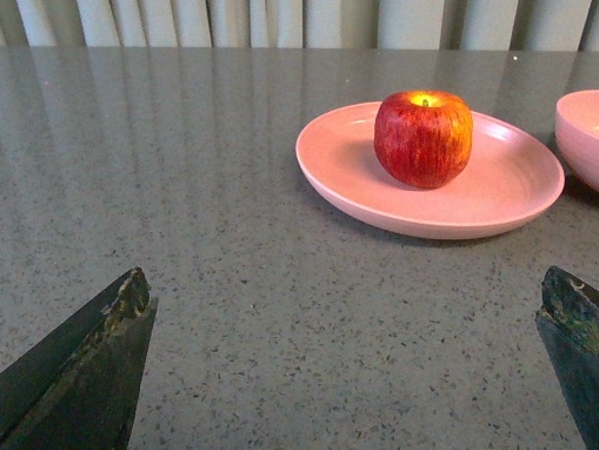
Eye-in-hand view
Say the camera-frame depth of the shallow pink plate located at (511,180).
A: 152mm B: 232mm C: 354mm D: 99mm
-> C
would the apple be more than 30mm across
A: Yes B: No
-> A
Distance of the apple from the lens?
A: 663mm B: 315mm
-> B
